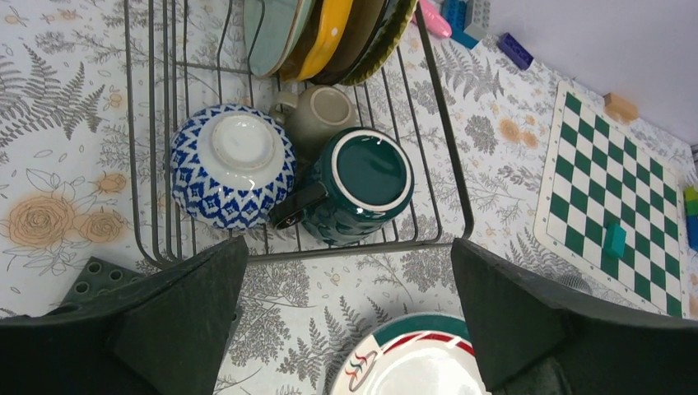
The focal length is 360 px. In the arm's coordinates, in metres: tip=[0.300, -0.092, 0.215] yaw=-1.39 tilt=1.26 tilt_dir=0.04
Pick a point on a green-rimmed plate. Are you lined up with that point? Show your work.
Green-rimmed plate: pixel (413, 358)
Where the gripper would land if lowered straight down: (259, 291)
Gap right in the picture ≈ 0.159 m
Gap up in the picture ≈ -0.060 m
Picture right, in the arm's axes = (cos(yaw), sin(yaw)) = (cos(-1.39), sin(-1.39)) = (0.180, -0.984)
Picture up, in the arm's axes = (-sin(yaw), cos(yaw)) = (0.984, 0.180)
Move = gap right · picture right + gap up · picture up = 0.159 · (0.180, -0.984) + (-0.060) · (0.984, 0.180) = (-0.030, -0.167) m
Target = tip + move = (0.300, -0.092) + (-0.030, -0.167) = (0.270, -0.259) m
Length of the move = √((-0.030)² + (-0.167)²) = 0.170 m
Lined up (within 0.02 m)? 0.170 ≥ 0.02, so no
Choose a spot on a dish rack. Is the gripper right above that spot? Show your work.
Dish rack: pixel (158, 51)
Where the gripper would land if lowered straight down: (259, 291)
Gap right in the picture ≈ -0.125 m
Gap up in the picture ≈ 0.230 m
Picture right, in the arm's axes = (cos(yaw), sin(yaw)) = (cos(-1.39), sin(-1.39)) = (0.180, -0.984)
Picture up, in the arm's axes = (-sin(yaw), cos(yaw)) = (0.984, 0.180)
Move = gap right · picture right + gap up · picture up = -0.125 · (0.180, -0.984) + 0.230 · (0.984, 0.180) = (0.204, 0.164) m
Target = tip + move = (0.300, -0.092) + (0.204, 0.164) = (0.504, 0.072) m
Length of the move = √(0.204² + 0.164²) = 0.262 m
Lined up (within 0.02 m)? 0.262 ≥ 0.02, so no
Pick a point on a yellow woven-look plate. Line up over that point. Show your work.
Yellow woven-look plate: pixel (381, 49)
Where the gripper would land if lowered straight down: (259, 291)
Gap right in the picture ≈ 0.068 m
Gap up in the picture ≈ 0.203 m
Picture right, in the arm's axes = (cos(yaw), sin(yaw)) = (cos(-1.39), sin(-1.39)) = (0.180, -0.984)
Picture up, in the arm's axes = (-sin(yaw), cos(yaw)) = (0.984, 0.180)
Move = gap right · picture right + gap up · picture up = 0.068 · (0.180, -0.984) + 0.203 · (0.984, 0.180) = (0.212, -0.030) m
Target = tip + move = (0.300, -0.092) + (0.212, -0.030) = (0.512, -0.122) m
Length of the move = √(0.212² + (-0.030)²) = 0.214 m
Lined up to begin with (within 0.02 m)? 0.214 ≥ 0.02, so no
